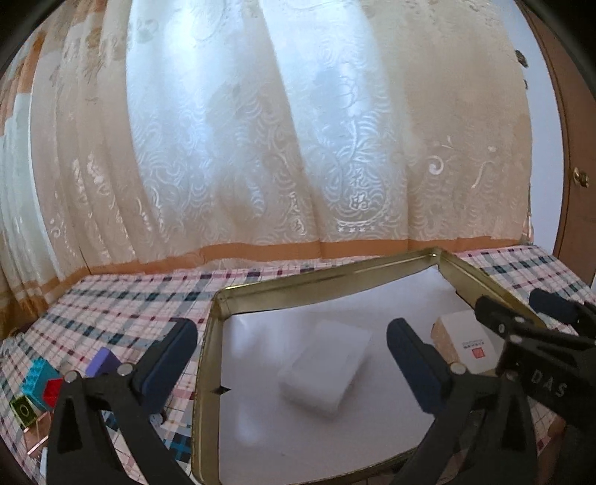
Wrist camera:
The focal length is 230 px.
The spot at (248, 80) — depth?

approximately 237mm

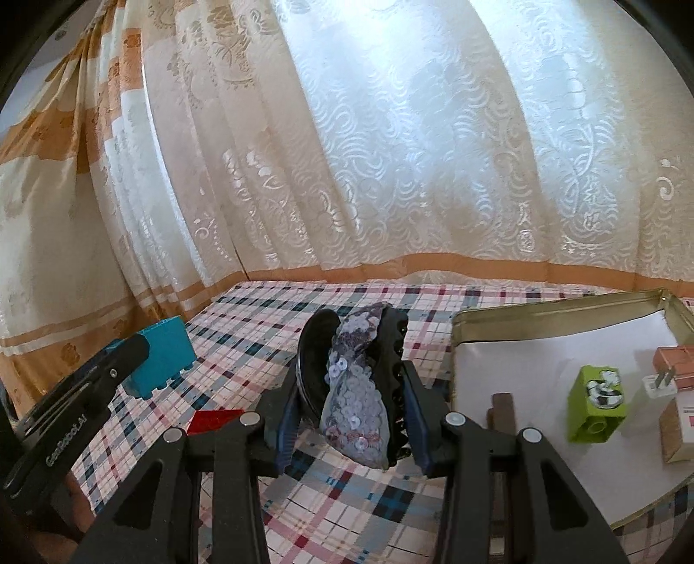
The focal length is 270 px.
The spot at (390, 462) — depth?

approximately 85mm

